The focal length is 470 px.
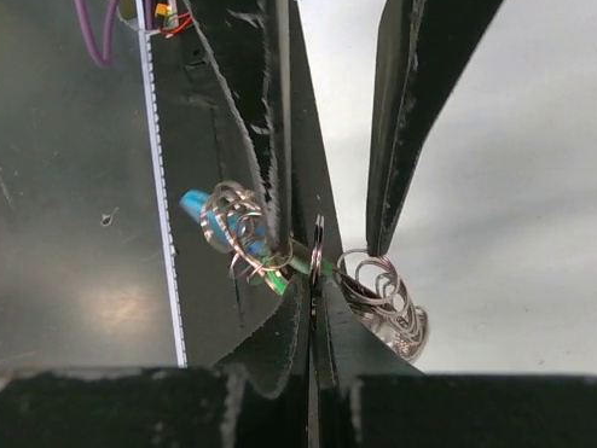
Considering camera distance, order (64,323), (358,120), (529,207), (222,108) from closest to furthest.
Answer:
(529,207) → (358,120) → (222,108) → (64,323)

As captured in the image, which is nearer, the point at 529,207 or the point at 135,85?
the point at 529,207

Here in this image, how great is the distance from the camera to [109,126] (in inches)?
19.03

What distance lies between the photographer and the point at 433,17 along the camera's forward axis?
92 mm

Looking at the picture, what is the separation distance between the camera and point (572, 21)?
0.36 m

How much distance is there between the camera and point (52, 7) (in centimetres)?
52.3

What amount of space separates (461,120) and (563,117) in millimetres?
77

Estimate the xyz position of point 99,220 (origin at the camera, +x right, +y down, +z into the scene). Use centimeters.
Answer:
(-19.6, -0.4, 47.4)

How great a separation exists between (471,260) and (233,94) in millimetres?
307

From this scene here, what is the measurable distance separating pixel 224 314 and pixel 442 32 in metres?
0.36

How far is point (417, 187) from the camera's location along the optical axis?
388mm

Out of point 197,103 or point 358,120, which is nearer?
point 358,120

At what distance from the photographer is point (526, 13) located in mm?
376

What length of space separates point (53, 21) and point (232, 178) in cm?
28.6

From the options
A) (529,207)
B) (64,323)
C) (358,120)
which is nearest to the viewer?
(529,207)

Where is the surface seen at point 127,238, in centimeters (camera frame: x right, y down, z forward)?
(-16.5, 1.4, 46.2)

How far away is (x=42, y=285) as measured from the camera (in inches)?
19.18

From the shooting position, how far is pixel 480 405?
0.106ft

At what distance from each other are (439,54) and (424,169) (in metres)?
0.30

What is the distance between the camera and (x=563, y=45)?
364mm

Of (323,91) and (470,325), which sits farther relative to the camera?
(323,91)

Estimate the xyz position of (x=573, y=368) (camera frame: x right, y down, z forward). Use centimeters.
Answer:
(20.4, 10.8, 33.8)

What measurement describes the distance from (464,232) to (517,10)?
0.19m
